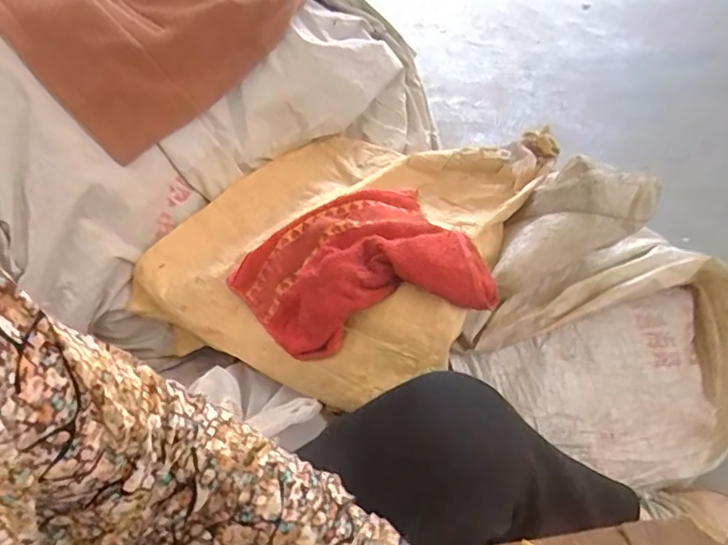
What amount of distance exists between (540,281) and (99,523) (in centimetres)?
51.3

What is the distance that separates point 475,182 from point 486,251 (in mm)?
186

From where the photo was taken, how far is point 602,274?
2.079 ft

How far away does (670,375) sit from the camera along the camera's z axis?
62.7 cm

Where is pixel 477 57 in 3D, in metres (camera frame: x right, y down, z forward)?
(0.457, -0.866, 2.135)

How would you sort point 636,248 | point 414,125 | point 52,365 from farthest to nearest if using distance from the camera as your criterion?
point 414,125, point 636,248, point 52,365

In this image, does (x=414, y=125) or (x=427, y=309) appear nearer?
(x=427, y=309)

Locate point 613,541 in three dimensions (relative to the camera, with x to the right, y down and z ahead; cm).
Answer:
(16.8, 18.2, 35.7)

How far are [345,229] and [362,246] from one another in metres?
0.045

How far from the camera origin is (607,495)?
0.500m

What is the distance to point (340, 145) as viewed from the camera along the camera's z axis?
1.017 metres

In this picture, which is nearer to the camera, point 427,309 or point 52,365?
point 52,365

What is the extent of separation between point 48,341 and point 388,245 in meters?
0.405

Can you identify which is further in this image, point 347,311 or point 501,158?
point 501,158

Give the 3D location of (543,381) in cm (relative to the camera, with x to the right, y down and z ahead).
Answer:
(19.9, 12.1, 58.8)

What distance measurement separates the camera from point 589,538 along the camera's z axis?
0.360m

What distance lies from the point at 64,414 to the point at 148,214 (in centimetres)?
65.7

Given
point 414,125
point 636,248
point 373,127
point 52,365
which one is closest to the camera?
point 52,365

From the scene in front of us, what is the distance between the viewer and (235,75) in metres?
0.920

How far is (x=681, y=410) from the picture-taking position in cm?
62.3

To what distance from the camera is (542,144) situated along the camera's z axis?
0.721 metres

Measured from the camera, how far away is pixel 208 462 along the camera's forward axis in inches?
10.86
